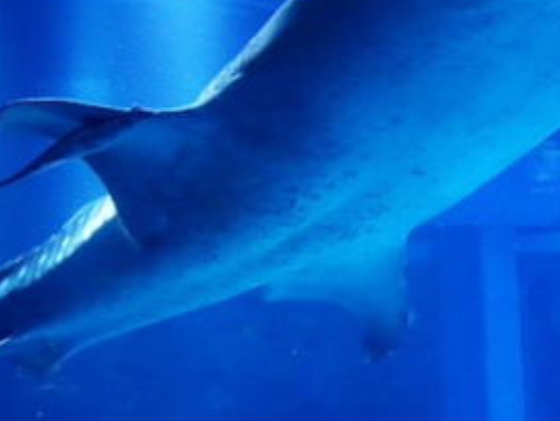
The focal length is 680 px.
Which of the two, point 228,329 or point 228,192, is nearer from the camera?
point 228,192

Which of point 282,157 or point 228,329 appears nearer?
point 282,157

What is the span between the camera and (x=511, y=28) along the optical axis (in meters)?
1.92

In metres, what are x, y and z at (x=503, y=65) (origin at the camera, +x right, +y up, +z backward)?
(0.68, 0.44, -2.06)

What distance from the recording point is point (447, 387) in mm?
10497

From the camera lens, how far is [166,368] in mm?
13953

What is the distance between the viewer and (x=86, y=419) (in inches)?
519

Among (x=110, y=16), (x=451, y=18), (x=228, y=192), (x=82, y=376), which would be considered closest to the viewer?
(x=451, y=18)

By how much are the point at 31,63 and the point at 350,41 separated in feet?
42.5

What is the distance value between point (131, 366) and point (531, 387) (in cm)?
778

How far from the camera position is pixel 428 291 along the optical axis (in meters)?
13.2

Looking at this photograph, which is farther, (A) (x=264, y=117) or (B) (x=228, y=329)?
(B) (x=228, y=329)

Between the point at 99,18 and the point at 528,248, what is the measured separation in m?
8.14

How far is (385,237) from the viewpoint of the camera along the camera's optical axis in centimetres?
343

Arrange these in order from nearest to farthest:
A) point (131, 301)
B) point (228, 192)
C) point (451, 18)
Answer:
1. point (451, 18)
2. point (228, 192)
3. point (131, 301)

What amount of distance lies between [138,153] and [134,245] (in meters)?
0.73

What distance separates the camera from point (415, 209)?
3070 millimetres

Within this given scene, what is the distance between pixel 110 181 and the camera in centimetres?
277

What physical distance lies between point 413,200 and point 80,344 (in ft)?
7.97

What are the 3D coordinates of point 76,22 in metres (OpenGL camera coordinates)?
(-3.42, 3.14, -11.58)

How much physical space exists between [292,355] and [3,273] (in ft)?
33.4

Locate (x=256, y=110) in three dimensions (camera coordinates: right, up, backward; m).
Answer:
(-0.08, 0.34, -2.31)

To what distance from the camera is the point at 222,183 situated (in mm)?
2704
